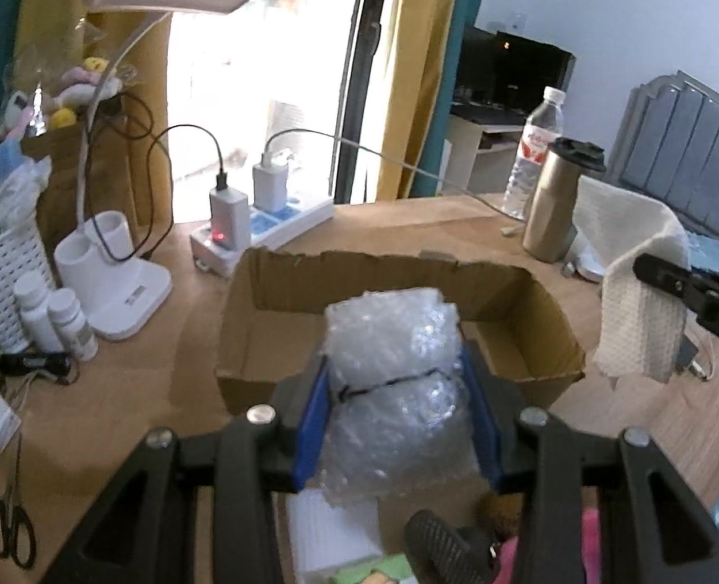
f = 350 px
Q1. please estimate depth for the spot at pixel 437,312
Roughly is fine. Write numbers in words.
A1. Eleven centimetres.

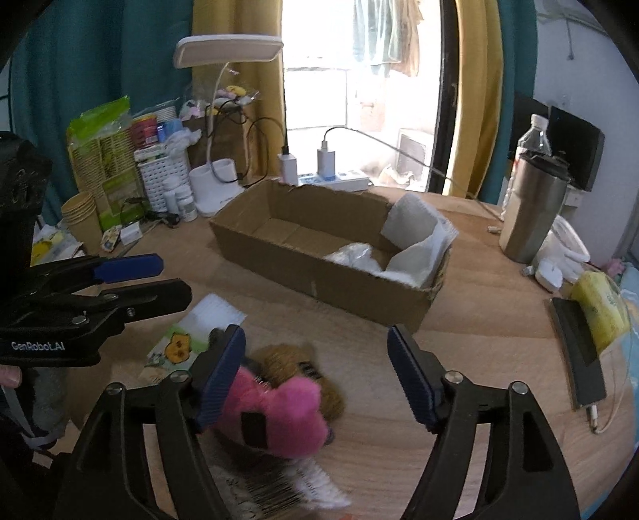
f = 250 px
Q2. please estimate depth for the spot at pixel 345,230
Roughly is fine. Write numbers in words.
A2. Thirty-three centimetres.

